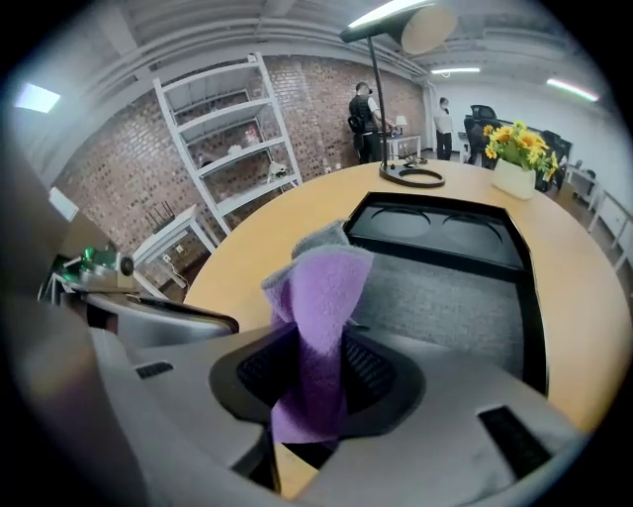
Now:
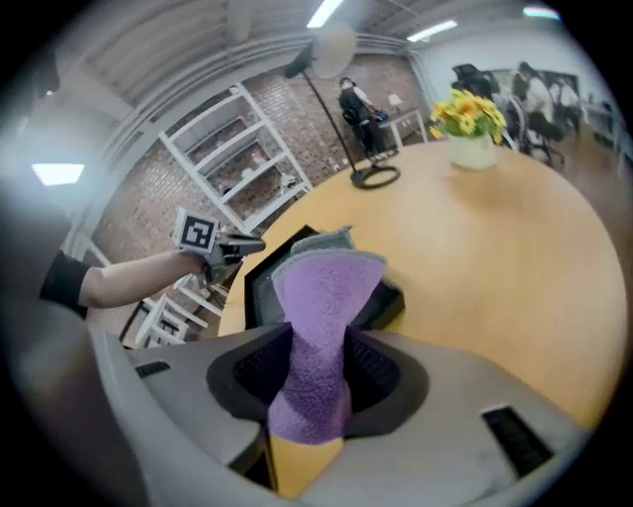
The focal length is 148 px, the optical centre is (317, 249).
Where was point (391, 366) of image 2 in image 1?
on the gripper
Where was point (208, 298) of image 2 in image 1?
[161, 285]
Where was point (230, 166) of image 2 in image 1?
[218, 140]
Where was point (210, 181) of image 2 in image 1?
[190, 150]
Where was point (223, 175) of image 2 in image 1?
[206, 147]
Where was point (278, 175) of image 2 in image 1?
[267, 162]
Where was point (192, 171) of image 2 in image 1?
[175, 132]
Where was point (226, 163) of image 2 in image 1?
[214, 135]
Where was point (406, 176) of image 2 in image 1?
[456, 186]
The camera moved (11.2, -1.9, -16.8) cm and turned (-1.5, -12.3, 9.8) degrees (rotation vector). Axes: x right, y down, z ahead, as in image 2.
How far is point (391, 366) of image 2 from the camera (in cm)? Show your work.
In image 1: it moves with the camera, so can't triangulate
Depth ≈ 4.7 cm
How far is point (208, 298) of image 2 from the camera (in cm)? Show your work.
In image 1: (161, 285)
Lens distortion: too large to triangulate
Depth ≈ 225.0 cm
